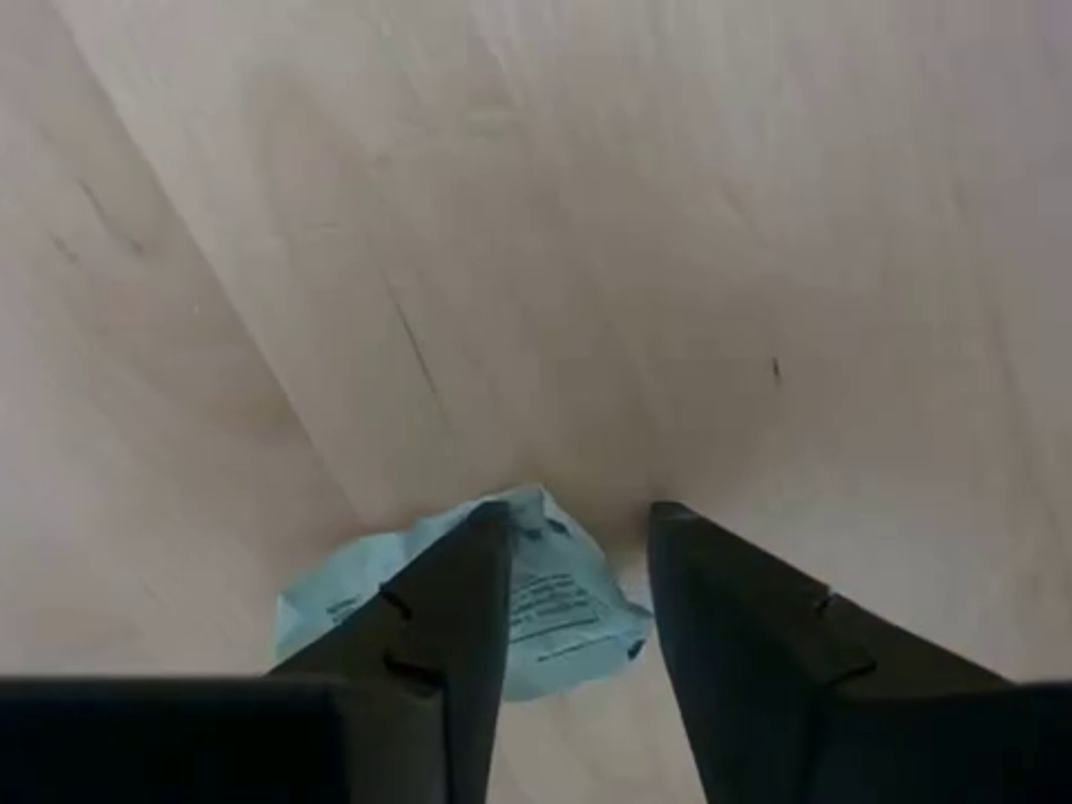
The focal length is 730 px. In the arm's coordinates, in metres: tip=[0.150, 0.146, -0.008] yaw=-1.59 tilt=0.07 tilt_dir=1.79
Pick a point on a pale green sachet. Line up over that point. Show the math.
Pale green sachet: pixel (534, 601)
Where the gripper would land: (577, 526)
Error right in the image ≈ -0.007 m
Error up in the image ≈ -0.013 m
Image right, in the arm's axes = (cos(yaw), sin(yaw)) = (cos(-1.59), sin(-1.59)) = (-0.019, -1.000)
Image up, in the arm's axes = (-sin(yaw), cos(yaw)) = (1.000, -0.019)
Move = error right * image right + error up * image up = -0.007 * (-0.019, -1.000) + (-0.013) * (1.000, -0.019) = (-0.013, 0.007) m
New position = tip + move = (0.150, 0.146) + (-0.013, 0.007) = (0.137, 0.153) m
Length of the move = sqrt((-0.013)^2 + 0.007^2) = 0.015 m
Lined up already (within 0.02 m)? 0.015 < 0.02, so yes
